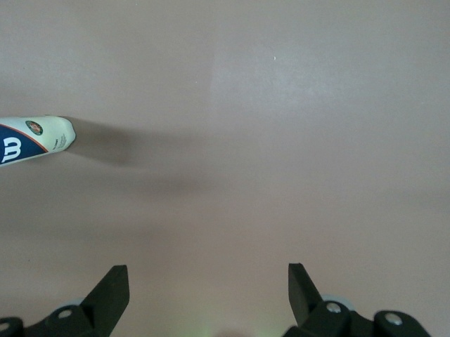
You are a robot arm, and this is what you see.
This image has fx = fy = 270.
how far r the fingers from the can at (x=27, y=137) About 41.7 cm
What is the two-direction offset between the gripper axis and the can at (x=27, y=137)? Left by 30.2 cm, then up by 8.0 cm
